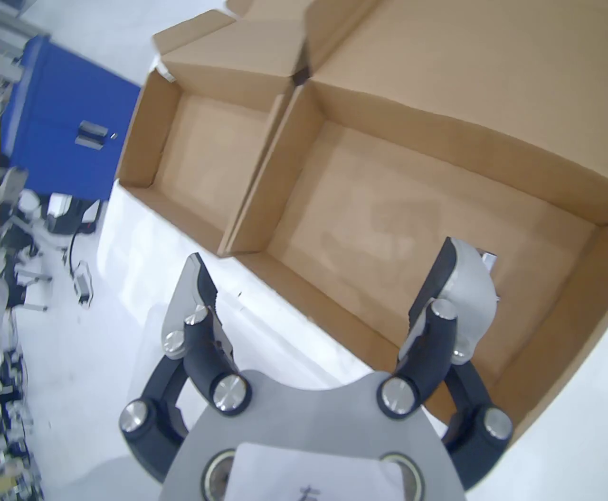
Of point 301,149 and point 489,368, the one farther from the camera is point 301,149.
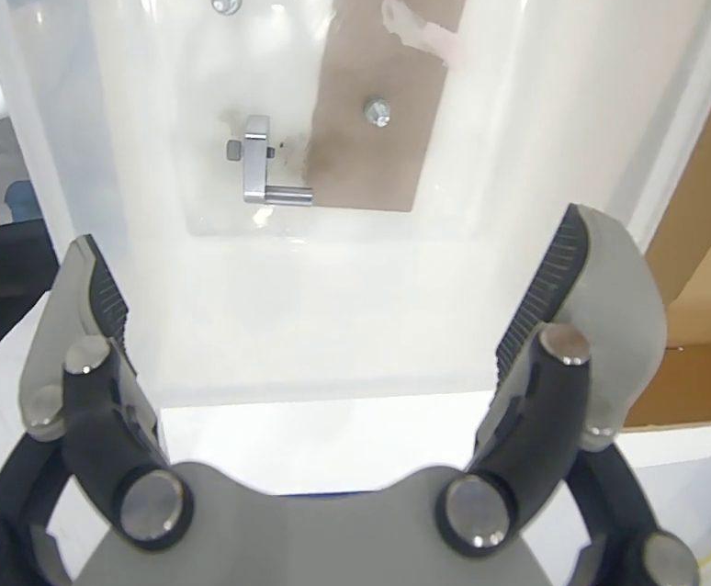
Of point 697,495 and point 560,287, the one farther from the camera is point 697,495.
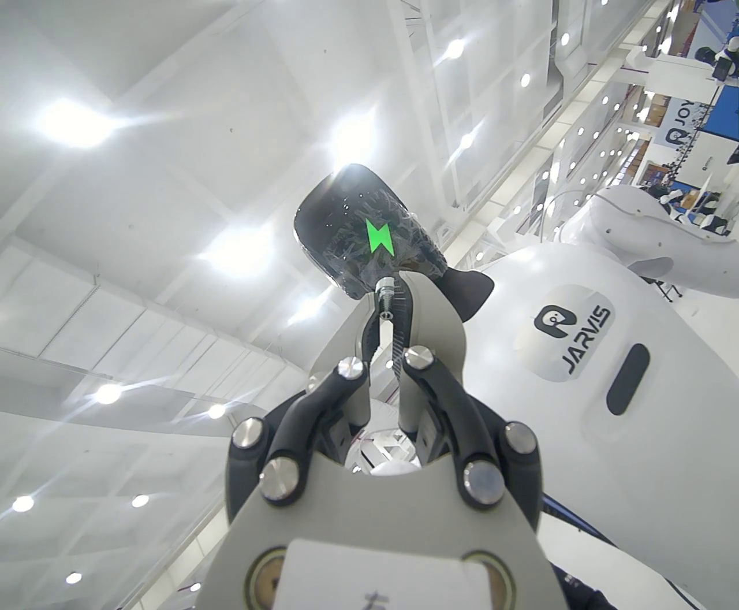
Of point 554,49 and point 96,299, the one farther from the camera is point 554,49.
